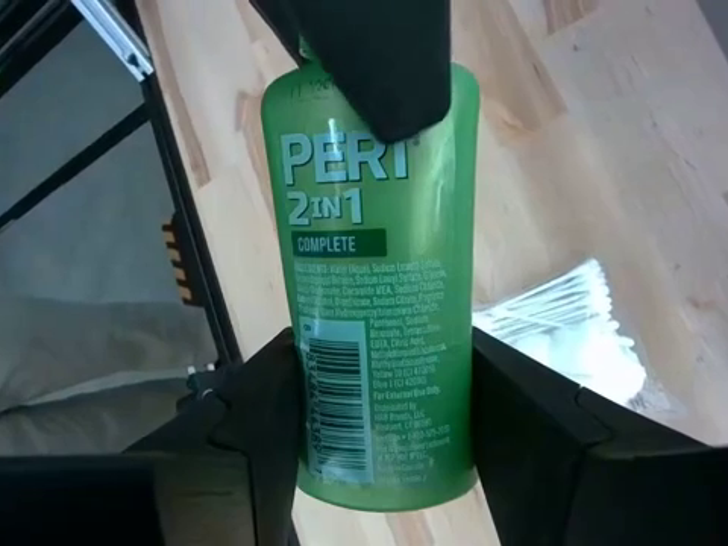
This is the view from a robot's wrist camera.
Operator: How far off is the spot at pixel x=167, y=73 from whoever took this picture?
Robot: Approx. 43.3 cm
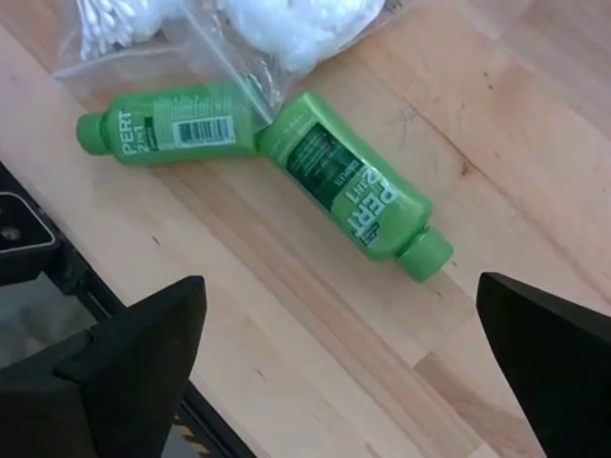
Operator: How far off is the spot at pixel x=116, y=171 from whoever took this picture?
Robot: Approx. 23.9 cm
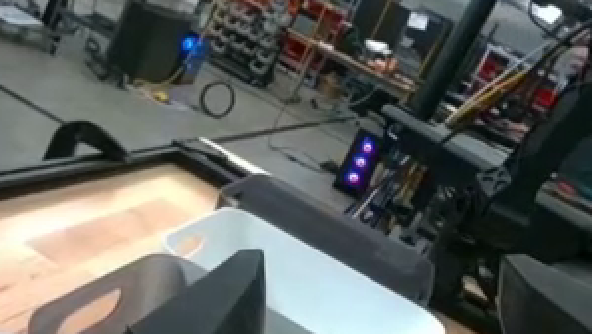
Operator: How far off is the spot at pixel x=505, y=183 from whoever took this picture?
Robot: Approx. 68.4 cm
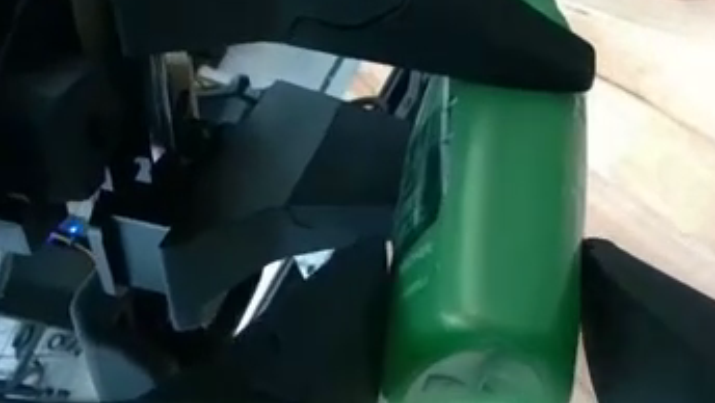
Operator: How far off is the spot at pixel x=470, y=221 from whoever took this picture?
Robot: Approx. 9.4 cm
